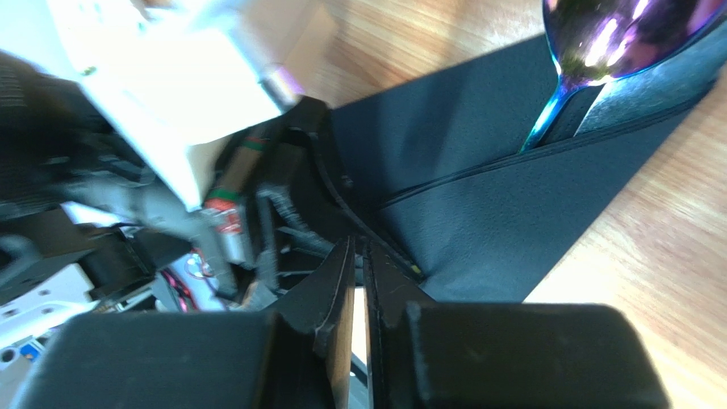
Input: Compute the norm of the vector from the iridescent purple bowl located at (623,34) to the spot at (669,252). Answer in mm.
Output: 72 mm.
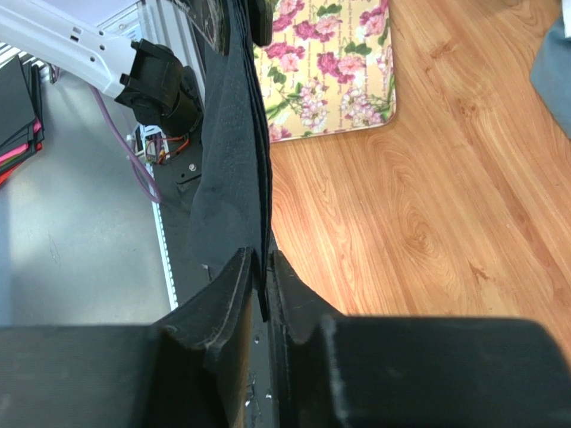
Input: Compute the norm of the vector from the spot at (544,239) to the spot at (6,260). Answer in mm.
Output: 798 mm.
